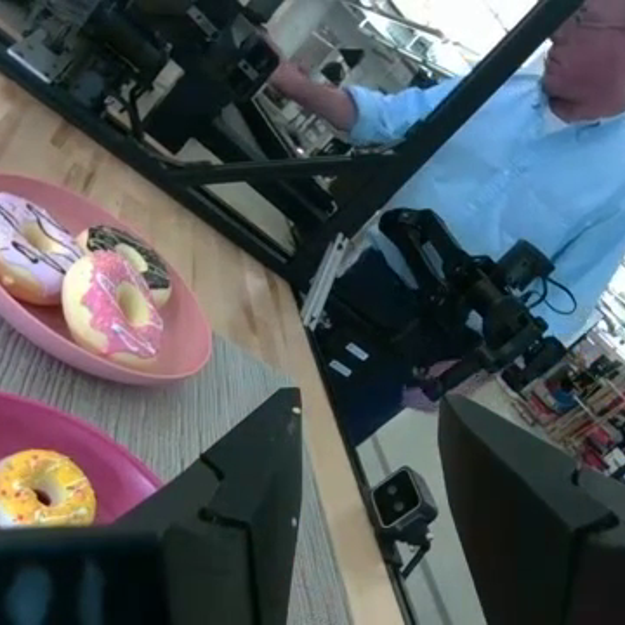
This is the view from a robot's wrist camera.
Question: Hey, is the tiny yellow sprinkled donut at pixel (39, 486) within 30 centimetres of your fingertips right now?
Answer: yes

Question: Which direction, left or right, aligns the end effector with the chocolate donut at pixel (98, 235)?
Answer: left

Question: Robot, how far forward along the gripper's axis is the chocolate donut at pixel (98, 235) from your fingertips? A rough figure will do. Say it as you would aloud.
Answer: thirty-four centimetres

